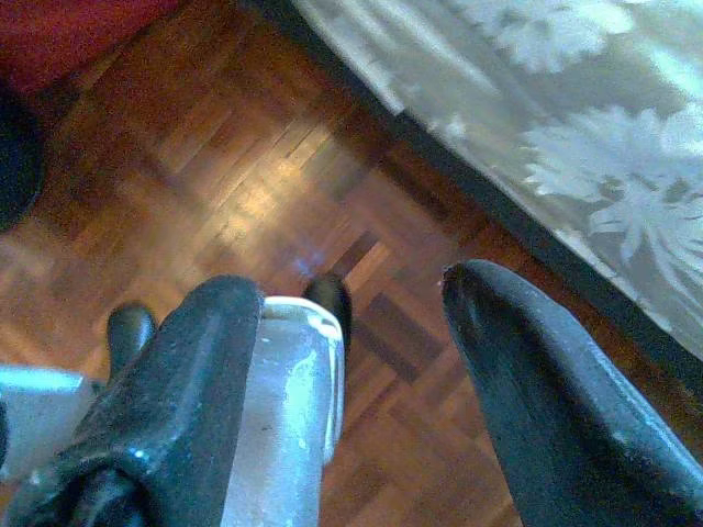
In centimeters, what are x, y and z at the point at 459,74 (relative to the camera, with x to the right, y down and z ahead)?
(8.9, -15.1, 34.8)

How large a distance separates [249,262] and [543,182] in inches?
16.30

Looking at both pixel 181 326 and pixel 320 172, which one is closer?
pixel 181 326

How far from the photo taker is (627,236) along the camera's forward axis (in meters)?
0.376

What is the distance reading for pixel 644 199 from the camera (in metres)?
0.323

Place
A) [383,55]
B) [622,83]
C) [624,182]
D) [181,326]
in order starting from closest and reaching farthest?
[181,326]
[622,83]
[624,182]
[383,55]

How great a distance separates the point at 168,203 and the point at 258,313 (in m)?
0.595

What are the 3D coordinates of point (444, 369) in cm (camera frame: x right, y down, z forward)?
(14.3, 16.3, 65.7)

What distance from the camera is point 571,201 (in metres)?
0.390

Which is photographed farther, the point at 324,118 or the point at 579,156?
the point at 324,118

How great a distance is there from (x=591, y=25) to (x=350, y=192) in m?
0.415

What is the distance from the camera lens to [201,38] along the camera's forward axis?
0.621m

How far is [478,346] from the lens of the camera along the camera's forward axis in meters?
0.088

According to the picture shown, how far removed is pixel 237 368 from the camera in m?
0.078

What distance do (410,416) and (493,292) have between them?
0.623 metres

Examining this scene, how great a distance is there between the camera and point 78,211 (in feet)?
2.086

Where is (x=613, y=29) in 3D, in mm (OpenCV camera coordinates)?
(149, -131, 242)

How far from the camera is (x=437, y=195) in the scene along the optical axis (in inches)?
25.07

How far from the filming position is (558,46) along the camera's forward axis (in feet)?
0.874

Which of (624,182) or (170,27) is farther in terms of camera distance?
(170,27)

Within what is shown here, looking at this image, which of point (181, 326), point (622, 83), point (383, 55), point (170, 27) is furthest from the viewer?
point (170, 27)

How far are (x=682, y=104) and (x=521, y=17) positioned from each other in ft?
0.348

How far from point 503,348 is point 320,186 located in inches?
22.77
